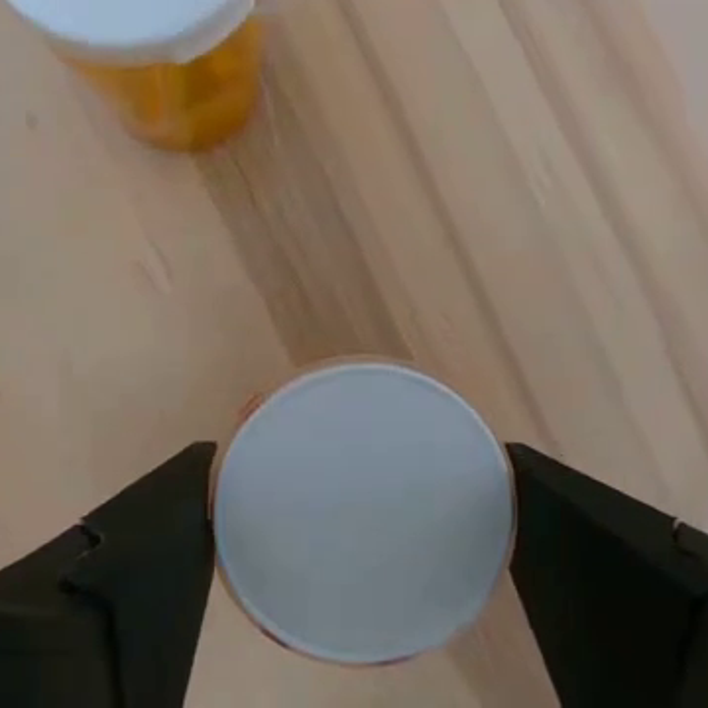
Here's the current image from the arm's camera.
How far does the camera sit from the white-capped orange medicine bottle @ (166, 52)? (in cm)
Its depth is about 9.5 cm.
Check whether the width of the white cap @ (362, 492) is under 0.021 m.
no
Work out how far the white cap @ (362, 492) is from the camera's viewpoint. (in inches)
Roughly 3.7 in.
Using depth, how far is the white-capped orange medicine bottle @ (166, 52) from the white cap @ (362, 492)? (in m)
About 0.072 m, straight-line.
